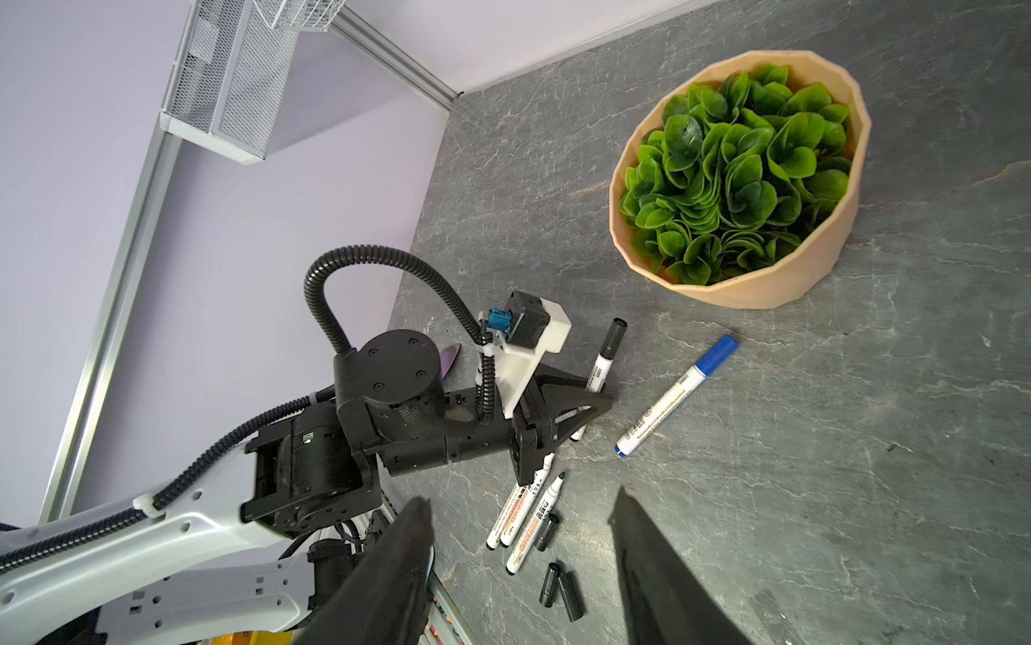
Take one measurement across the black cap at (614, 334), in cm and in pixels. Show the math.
Real span ≈ 3.6 cm
Edge pixels: (605, 358), (621, 319)
Span in the image = sqrt((621 - 605)^2 + (358 - 319)^2) = 42 px
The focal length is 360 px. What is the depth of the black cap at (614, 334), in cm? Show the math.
Distance from the camera = focal length * real span / span in the image = 360 * 3.6 / 42 = 30.9 cm
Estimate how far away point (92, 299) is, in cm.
50.5
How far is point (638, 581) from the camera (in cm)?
7.6
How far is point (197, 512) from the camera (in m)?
0.240
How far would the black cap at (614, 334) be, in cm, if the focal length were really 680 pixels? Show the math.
Distance from the camera = focal length * real span / span in the image = 680 * 3.6 / 42 = 58.3 cm
